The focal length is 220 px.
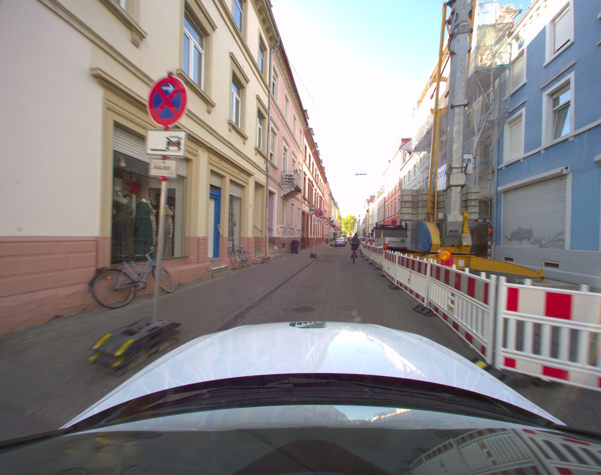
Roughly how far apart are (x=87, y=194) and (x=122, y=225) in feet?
4.18

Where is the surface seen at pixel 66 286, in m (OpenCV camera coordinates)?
(-3.72, 0.78, 3.52)

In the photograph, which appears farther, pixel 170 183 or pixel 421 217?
pixel 421 217

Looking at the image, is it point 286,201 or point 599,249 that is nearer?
point 599,249

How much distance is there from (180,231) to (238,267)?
2.69m

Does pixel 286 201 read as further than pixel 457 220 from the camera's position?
Yes

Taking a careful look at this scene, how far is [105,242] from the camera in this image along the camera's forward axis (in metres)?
4.17

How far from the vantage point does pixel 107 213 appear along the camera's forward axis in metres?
4.19

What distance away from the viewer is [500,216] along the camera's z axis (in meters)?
11.3

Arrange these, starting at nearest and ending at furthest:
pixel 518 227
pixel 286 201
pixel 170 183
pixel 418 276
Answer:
pixel 418 276 < pixel 170 183 < pixel 518 227 < pixel 286 201

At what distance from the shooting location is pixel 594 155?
676cm

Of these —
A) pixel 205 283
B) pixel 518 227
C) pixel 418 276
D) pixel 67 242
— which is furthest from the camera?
pixel 518 227

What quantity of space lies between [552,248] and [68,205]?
1382cm

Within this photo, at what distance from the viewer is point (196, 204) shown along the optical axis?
666 centimetres

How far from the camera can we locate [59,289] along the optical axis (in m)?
3.40

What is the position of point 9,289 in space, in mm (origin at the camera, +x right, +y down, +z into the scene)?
(-3847, 689, 2934)

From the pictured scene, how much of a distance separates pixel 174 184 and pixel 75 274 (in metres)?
3.65

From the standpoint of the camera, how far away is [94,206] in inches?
156

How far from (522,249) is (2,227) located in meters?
15.0

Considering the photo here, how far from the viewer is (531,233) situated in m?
9.32

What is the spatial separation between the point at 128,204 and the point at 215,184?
3.11 m

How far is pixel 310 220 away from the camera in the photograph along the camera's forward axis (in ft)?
88.8

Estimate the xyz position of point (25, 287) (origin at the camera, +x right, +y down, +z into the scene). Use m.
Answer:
(-3.82, 0.69, 3.07)
